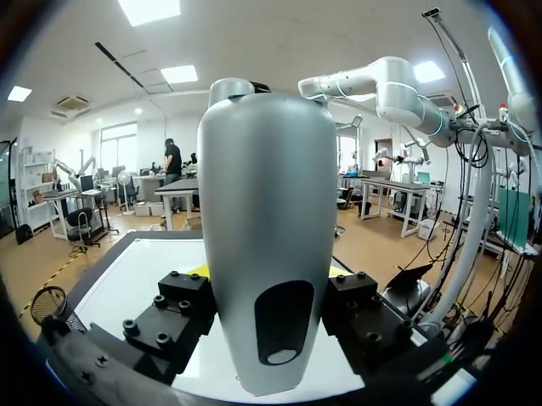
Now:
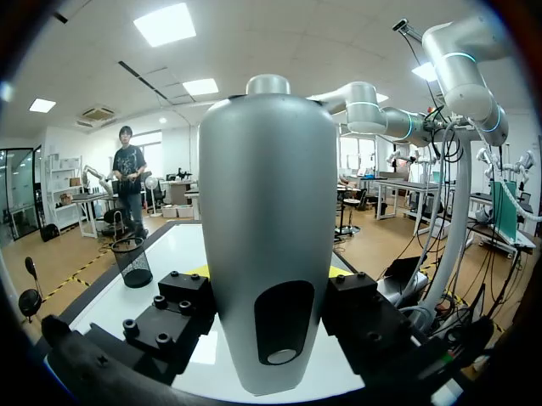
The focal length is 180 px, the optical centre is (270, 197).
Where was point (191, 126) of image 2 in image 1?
[167, 118]
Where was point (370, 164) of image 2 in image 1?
[352, 162]
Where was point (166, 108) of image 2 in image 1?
[141, 97]
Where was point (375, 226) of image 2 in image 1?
[360, 226]
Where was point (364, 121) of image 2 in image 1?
[400, 108]
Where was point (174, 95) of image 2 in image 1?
[151, 83]
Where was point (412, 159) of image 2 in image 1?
[400, 158]
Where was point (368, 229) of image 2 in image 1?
[352, 229]
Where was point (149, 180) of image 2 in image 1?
[122, 175]
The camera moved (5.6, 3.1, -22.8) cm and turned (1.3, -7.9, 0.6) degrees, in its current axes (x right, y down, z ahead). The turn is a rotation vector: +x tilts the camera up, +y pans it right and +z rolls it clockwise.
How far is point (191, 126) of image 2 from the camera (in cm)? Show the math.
Match in image 1: (167, 118)
Lens distortion: too large to triangulate
Estimated depth ≈ 483.6 cm
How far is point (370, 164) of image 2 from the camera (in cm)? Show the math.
Match in image 1: (352, 162)
Lens distortion: too large to triangulate
Estimated depth ≈ 463.2 cm
